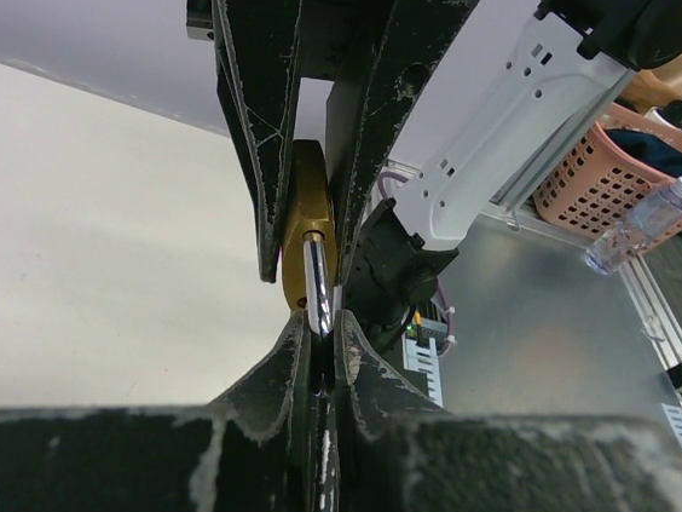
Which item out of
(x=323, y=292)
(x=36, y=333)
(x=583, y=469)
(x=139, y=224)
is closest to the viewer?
(x=583, y=469)

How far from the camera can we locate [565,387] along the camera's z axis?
22.86 inches

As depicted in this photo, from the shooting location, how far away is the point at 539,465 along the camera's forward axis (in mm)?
32

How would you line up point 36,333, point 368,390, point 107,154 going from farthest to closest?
point 107,154 → point 36,333 → point 368,390

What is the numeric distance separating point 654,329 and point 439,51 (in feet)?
2.564

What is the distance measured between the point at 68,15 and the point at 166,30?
0.129 meters

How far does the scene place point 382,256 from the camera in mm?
447

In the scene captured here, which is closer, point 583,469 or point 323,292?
point 583,469

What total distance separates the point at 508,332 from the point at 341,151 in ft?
1.723

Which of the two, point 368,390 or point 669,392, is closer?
point 368,390

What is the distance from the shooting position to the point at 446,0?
107 mm

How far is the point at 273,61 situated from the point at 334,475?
37.4 centimetres

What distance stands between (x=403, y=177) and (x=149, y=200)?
0.387 metres

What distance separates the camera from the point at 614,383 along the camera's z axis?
0.619m

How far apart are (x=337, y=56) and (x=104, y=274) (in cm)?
39.0

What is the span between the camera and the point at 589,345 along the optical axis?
0.650 m

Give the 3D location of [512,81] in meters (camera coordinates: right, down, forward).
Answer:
(0.123, -0.126, 0.342)

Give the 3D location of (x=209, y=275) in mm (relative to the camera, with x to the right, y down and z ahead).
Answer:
(-140, 21, 498)

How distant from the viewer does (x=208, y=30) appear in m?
0.160

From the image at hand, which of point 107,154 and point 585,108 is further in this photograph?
point 585,108

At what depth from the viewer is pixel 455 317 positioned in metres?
0.592

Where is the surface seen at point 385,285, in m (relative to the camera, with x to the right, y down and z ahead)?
(0.042, 0.028, 0.455)

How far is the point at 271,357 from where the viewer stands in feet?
0.337
